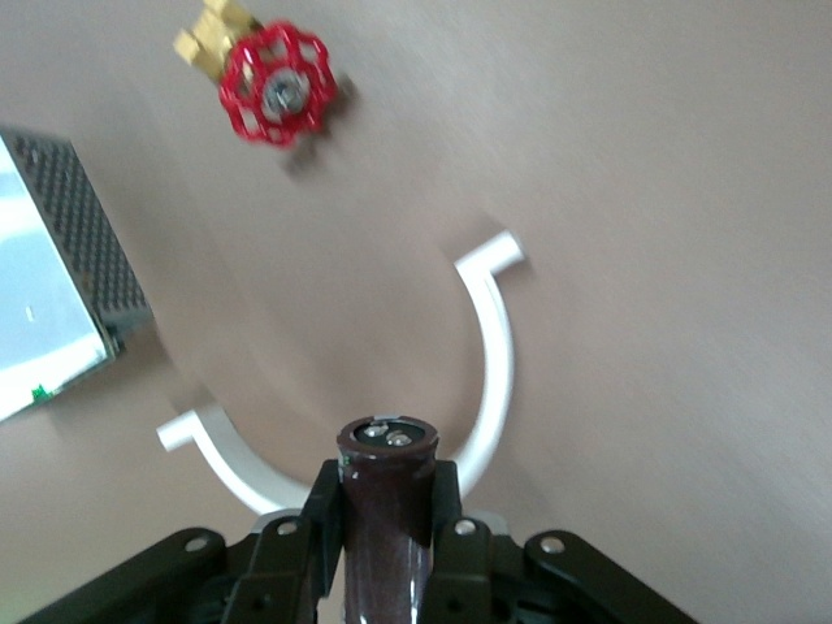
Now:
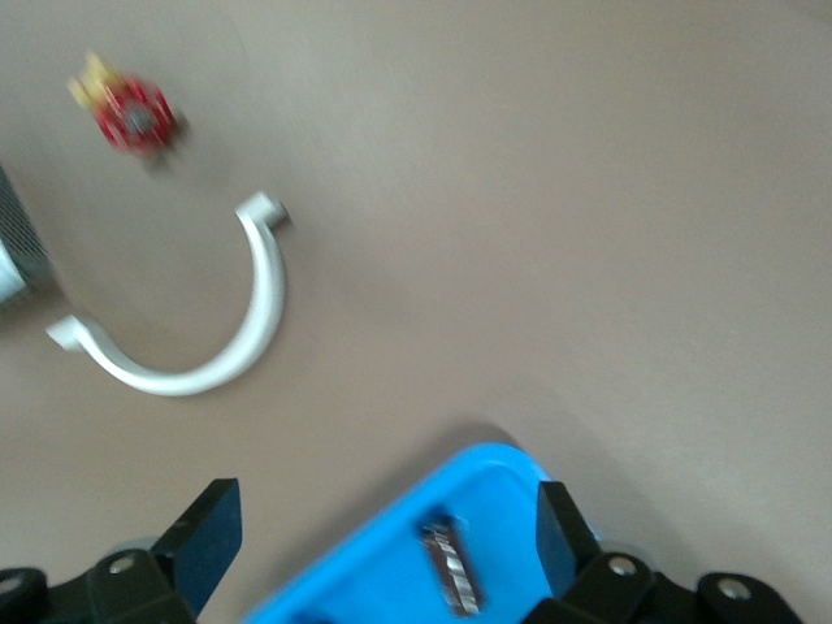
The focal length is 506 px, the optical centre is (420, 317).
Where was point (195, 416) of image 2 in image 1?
hidden
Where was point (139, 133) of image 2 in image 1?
[284, 114]
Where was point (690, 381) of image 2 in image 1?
out of view
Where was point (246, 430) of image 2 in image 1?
hidden
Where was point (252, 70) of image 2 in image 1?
out of view
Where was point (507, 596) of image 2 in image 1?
out of view
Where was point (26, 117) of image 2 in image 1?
[112, 88]
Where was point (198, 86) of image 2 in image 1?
[375, 29]
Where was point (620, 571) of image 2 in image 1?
on the gripper
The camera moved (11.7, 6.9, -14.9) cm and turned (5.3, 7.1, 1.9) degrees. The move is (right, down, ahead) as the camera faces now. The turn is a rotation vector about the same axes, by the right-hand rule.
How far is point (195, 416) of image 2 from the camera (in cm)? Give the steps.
Same point in image 1: hidden, so can't triangulate
Depth ≈ 38.8 cm
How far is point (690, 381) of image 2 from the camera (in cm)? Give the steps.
Same point in image 1: out of view, so can't triangulate
Depth ≈ 34.7 cm
